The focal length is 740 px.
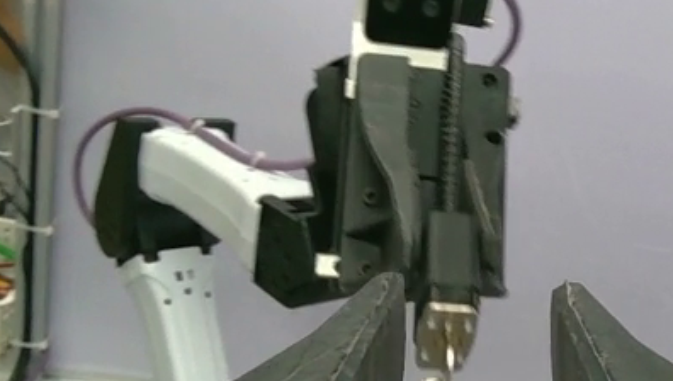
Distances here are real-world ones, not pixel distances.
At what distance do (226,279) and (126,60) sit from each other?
27.0cm

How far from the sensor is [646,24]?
77.0 cm

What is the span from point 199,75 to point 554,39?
1.257ft

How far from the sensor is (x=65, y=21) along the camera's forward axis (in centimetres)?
81.3

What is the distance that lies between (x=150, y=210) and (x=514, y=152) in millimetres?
411

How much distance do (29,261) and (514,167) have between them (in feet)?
1.785

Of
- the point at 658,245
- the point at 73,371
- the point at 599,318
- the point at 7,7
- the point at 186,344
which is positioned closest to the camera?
the point at 599,318

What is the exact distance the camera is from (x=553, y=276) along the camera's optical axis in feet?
2.915

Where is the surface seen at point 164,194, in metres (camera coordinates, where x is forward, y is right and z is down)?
(0.602, -0.127, 0.004)

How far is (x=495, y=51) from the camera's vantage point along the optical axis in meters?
0.797

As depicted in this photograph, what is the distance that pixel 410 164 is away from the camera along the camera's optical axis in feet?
0.872

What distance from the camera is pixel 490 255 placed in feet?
0.760

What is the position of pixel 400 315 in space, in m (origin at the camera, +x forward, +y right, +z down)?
(0.139, 0.012, 0.024)

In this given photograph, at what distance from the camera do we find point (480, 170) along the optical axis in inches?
10.72

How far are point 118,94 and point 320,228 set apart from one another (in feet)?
1.568

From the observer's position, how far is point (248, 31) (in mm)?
804

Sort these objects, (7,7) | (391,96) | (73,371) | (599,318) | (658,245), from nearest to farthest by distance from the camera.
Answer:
(599,318) < (391,96) < (7,7) < (658,245) < (73,371)

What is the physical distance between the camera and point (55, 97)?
818 mm

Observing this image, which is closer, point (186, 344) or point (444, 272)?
point (444, 272)

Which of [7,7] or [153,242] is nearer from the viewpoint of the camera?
[153,242]

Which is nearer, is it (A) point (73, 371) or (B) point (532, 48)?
(B) point (532, 48)

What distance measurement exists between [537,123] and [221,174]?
0.426 metres

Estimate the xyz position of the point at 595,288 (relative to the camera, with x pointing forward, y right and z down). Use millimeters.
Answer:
(889, 328, 124)
